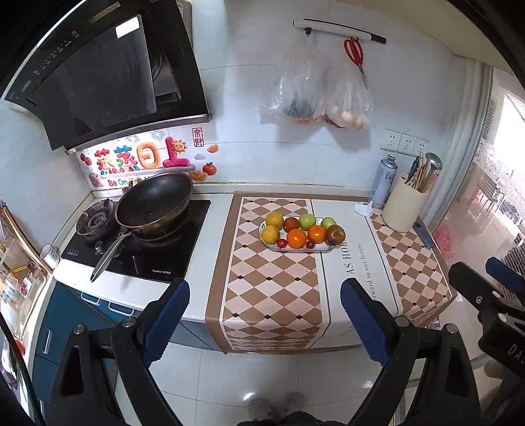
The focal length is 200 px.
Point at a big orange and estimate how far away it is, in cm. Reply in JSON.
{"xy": [296, 238], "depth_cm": 62.7}
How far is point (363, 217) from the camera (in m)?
0.776
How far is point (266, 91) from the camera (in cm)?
59.1
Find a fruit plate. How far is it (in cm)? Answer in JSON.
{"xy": [320, 247], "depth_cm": 64.7}
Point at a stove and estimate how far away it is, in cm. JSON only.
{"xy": [161, 259], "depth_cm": 61.4}
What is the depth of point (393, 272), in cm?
57.6
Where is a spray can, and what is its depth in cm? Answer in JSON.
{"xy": [387, 169], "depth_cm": 69.0}
